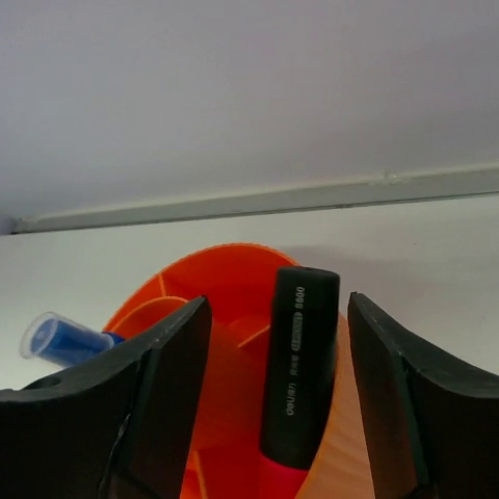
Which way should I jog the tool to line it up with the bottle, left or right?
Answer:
I'm going with left.
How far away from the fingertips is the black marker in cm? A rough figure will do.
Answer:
Around 2 cm, I'd say.
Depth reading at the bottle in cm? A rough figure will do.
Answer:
14 cm.
